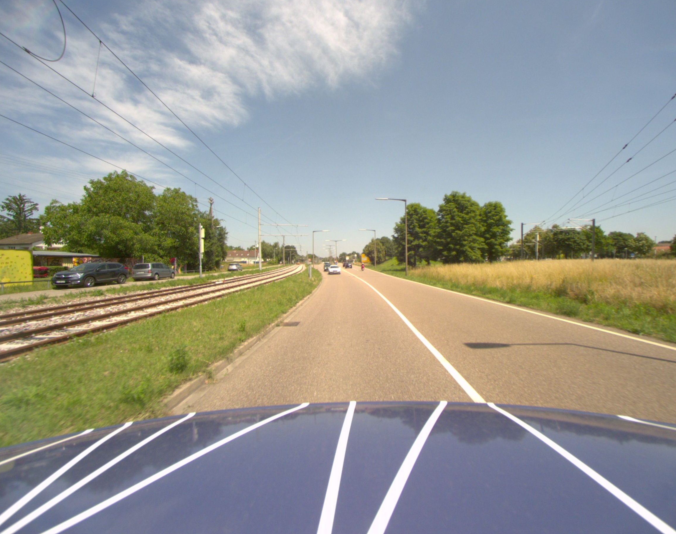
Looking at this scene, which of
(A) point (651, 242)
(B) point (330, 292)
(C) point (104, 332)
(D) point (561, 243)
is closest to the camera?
(C) point (104, 332)

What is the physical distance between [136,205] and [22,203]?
8260 centimetres

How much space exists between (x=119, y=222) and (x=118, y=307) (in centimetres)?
2733

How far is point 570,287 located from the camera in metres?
8.68

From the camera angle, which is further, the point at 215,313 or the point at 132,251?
the point at 132,251

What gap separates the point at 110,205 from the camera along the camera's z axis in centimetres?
3253

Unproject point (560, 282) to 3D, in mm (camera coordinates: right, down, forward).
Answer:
(8242, 593, 9409)

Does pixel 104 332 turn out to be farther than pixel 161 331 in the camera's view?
Yes

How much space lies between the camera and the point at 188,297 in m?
13.5

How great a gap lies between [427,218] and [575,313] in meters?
36.2

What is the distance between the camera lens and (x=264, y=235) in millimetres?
43442

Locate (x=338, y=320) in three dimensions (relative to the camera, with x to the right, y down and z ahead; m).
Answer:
(0.04, 1.63, 8.15)

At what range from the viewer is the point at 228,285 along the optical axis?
65.2 ft

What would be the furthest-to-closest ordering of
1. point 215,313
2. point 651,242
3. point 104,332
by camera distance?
point 651,242 > point 215,313 > point 104,332

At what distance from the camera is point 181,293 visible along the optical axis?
14759mm

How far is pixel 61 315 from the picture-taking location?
400 inches

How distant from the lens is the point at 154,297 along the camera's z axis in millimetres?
14418

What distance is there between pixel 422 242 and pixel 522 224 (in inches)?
666

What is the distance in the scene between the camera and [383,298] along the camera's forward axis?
43.6 ft

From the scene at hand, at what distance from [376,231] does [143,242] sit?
41419 mm

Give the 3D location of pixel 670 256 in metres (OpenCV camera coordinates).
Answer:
(86.78, -2.69, 64.55)

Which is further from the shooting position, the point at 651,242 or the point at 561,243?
the point at 561,243

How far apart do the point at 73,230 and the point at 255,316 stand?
3763 centimetres
